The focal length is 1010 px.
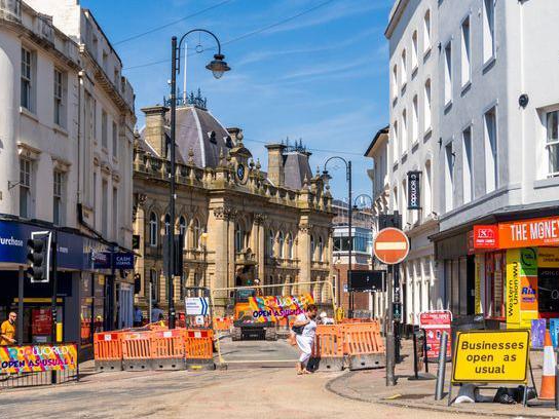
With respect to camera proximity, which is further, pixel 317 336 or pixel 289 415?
pixel 317 336

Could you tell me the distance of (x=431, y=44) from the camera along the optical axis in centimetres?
3648

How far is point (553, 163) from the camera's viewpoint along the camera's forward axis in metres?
24.7

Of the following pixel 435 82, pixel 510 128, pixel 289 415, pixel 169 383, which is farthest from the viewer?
pixel 435 82

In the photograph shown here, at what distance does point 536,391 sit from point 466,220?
14959 millimetres

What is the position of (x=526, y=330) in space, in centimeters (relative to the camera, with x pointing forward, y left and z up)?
(1457, -356, -174)

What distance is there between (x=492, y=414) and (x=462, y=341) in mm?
1476

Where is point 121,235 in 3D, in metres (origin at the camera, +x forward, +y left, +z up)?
(40.42, 6.32, -1.05)

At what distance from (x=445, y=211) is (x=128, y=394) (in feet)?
58.2

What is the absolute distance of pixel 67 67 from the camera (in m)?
29.8

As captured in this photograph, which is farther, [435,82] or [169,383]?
[435,82]

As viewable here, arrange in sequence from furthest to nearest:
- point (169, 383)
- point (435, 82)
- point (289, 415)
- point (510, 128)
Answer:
1. point (435, 82)
2. point (510, 128)
3. point (169, 383)
4. point (289, 415)

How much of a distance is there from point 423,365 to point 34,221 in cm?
1080

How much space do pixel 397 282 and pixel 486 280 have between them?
3837 millimetres

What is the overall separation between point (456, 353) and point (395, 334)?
10.2m

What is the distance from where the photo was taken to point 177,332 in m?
26.3

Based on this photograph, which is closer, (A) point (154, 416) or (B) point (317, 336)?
(A) point (154, 416)

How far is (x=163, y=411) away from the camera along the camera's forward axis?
15.5 meters

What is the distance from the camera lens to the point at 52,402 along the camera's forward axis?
17925 millimetres

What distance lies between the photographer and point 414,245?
42886mm

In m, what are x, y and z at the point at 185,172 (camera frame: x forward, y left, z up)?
(76.64, 7.13, 2.85)

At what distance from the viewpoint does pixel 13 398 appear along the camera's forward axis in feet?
62.1

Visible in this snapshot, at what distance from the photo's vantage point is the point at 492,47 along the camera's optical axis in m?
27.3
